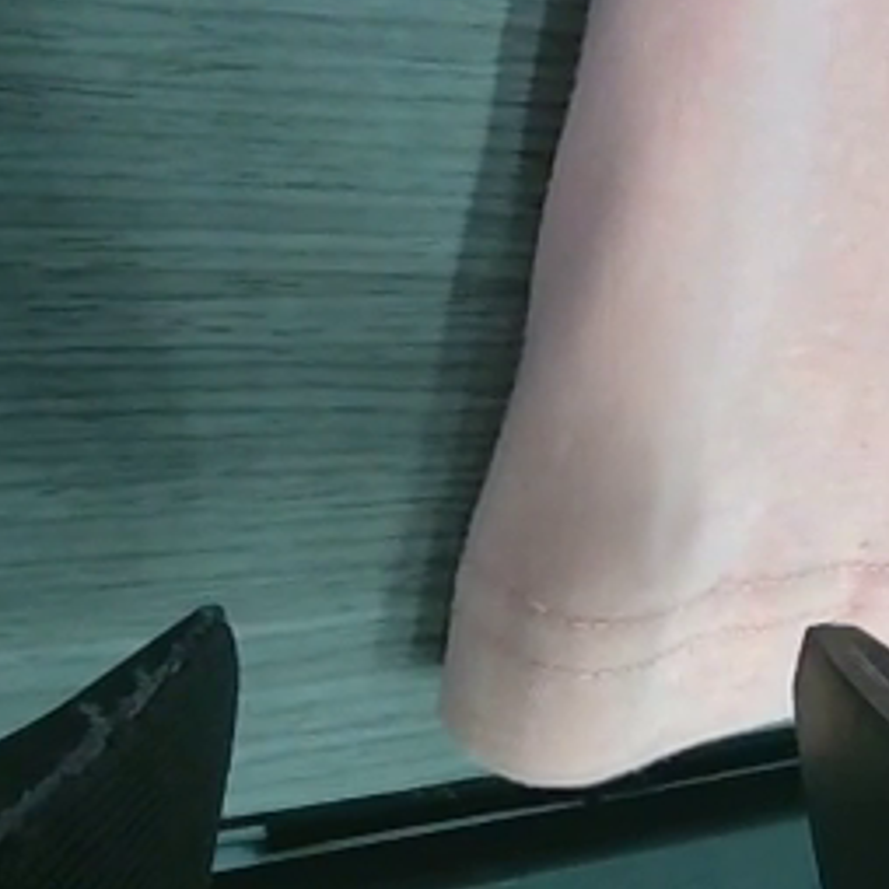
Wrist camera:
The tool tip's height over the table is 2.9cm.
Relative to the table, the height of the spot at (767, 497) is 0.0cm.
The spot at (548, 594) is 1.5cm above the table.
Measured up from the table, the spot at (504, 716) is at 1.6cm.
